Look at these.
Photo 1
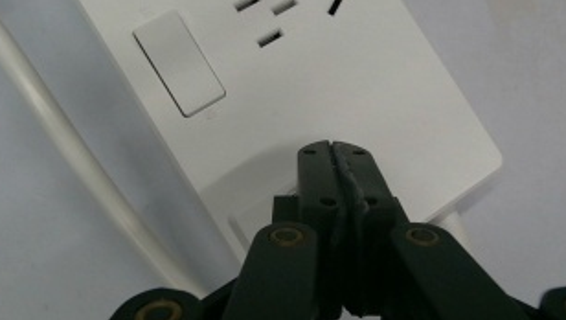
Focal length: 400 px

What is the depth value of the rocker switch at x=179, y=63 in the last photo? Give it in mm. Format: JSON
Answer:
{"answer_mm": 116}
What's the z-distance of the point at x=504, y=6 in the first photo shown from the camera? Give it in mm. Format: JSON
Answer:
{"answer_mm": 152}
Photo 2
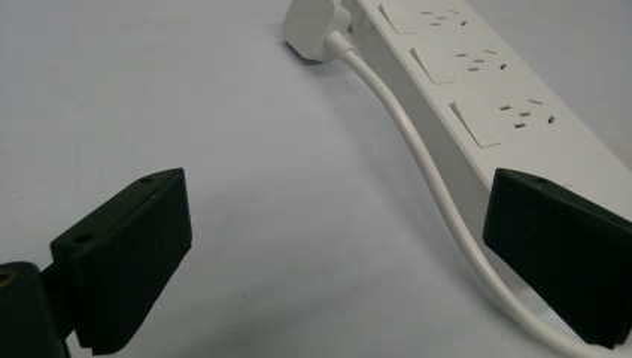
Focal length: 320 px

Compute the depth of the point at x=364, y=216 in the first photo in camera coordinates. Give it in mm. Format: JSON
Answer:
{"answer_mm": 75}
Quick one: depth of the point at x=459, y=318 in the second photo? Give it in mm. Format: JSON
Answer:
{"answer_mm": 133}
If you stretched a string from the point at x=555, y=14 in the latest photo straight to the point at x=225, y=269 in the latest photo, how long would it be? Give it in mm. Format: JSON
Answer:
{"answer_mm": 368}
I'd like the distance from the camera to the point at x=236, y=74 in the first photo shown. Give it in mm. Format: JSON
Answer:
{"answer_mm": 117}
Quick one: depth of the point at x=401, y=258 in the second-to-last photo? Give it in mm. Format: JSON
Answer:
{"answer_mm": 67}
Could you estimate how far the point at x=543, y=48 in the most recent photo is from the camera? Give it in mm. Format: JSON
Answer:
{"answer_mm": 264}
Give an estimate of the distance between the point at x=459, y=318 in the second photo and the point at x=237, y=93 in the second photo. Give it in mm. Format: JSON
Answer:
{"answer_mm": 155}
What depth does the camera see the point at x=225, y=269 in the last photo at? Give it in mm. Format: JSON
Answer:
{"answer_mm": 128}
